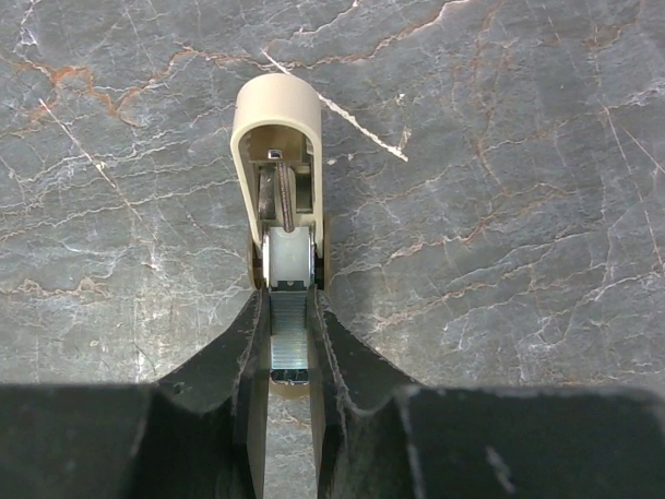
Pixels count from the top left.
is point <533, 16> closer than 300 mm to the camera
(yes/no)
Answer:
Yes.
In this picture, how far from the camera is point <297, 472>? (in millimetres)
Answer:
Roughly 177 mm.
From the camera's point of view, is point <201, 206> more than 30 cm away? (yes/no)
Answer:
No.
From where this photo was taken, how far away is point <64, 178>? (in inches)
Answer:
Roughly 7 in.
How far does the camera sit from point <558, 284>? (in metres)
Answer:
Roughly 0.18 m.
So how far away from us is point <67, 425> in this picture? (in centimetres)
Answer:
Roughly 3 cm.
